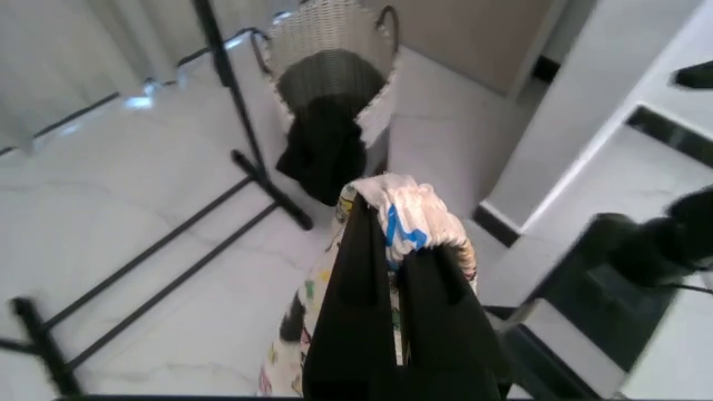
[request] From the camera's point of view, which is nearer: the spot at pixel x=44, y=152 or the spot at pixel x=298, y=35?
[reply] spot at pixel x=298, y=35
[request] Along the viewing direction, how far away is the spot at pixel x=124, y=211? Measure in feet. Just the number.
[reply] 3.8
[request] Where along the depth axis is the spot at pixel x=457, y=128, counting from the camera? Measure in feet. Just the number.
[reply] 4.4
